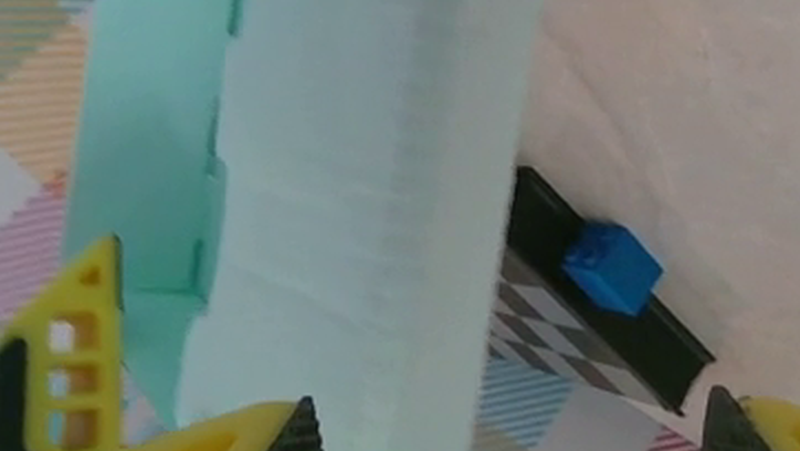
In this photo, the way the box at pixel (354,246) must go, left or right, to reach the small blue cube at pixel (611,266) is right.
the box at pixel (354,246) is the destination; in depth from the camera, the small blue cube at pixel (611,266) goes closer
